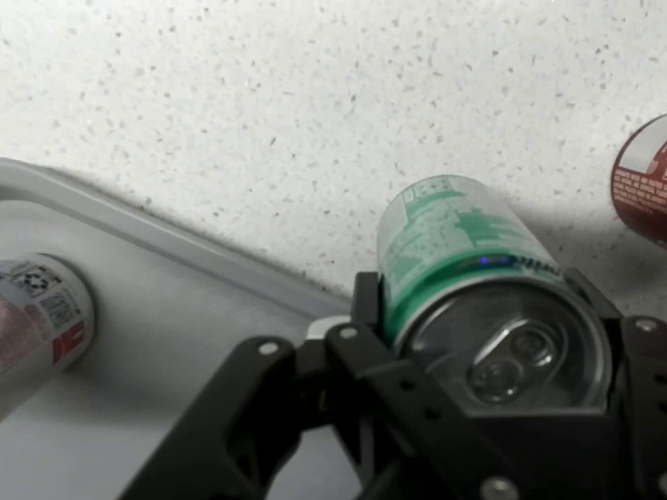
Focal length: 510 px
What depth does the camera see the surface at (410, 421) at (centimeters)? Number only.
8.4
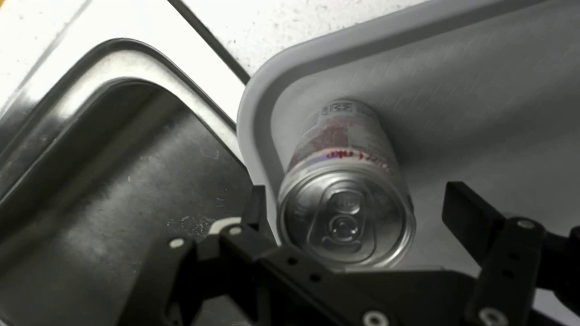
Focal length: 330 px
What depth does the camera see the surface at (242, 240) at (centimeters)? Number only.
10.8
